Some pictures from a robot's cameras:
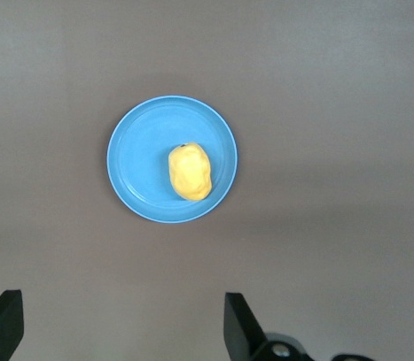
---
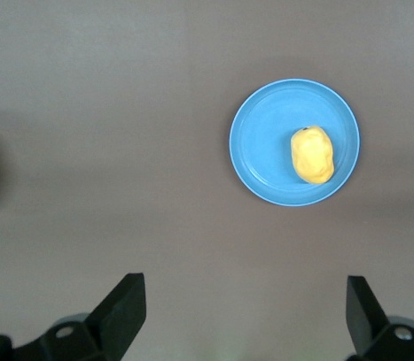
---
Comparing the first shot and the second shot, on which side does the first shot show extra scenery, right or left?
Right
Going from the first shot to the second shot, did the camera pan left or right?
Left
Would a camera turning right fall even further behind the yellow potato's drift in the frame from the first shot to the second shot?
No
